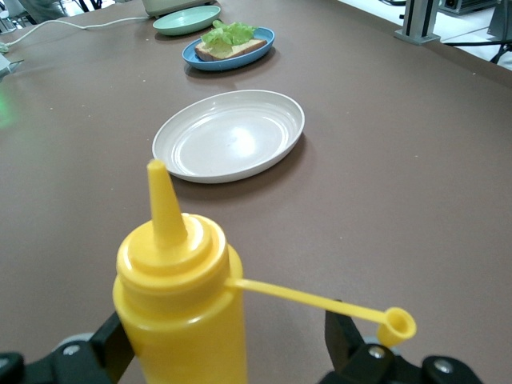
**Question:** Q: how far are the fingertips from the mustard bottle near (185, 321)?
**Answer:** 0.054 m.

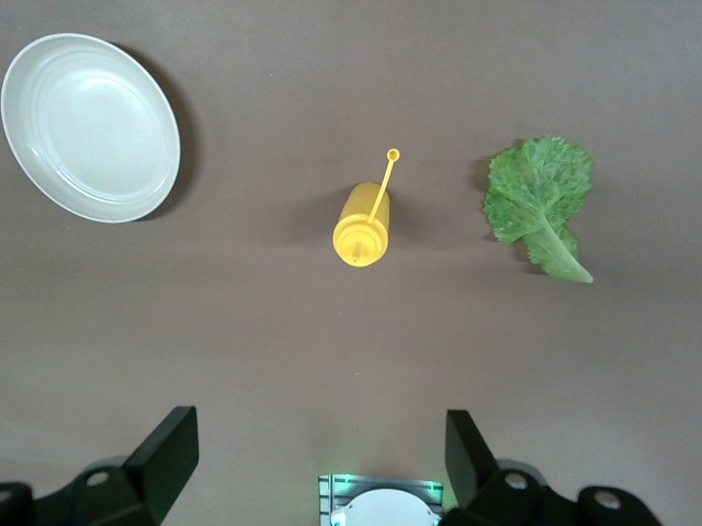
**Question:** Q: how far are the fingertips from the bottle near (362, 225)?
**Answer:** 0.207 m.

